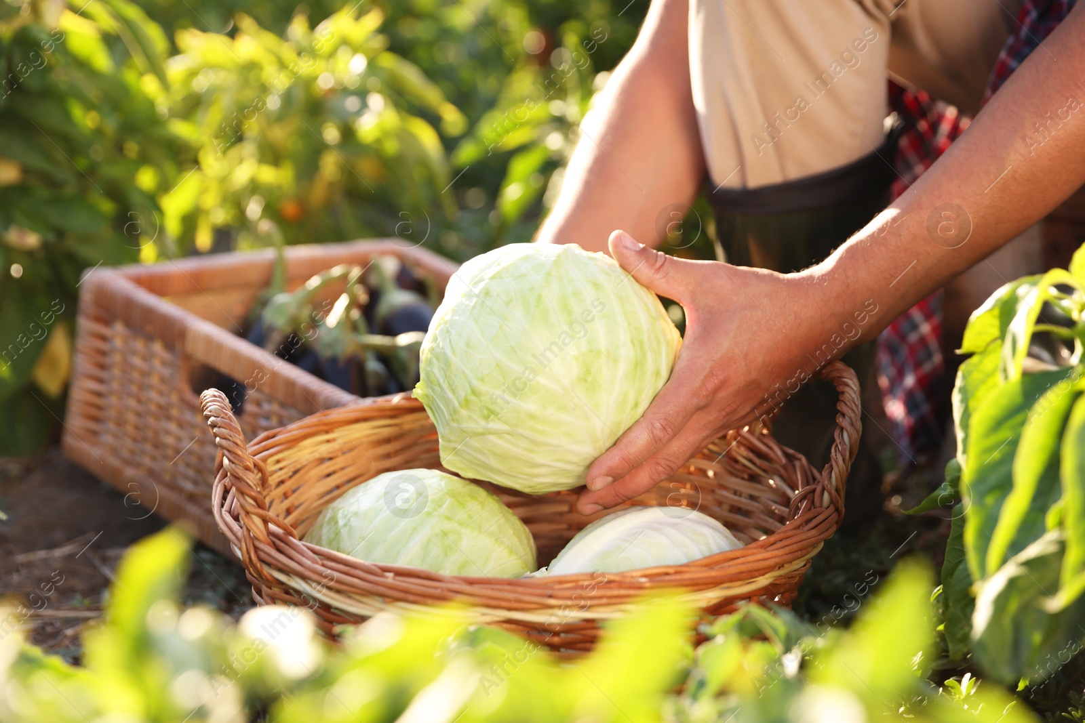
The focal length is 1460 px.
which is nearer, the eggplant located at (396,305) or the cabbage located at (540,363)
The cabbage.
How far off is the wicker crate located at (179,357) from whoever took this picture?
~124 cm.
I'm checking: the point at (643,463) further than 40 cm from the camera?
Yes.
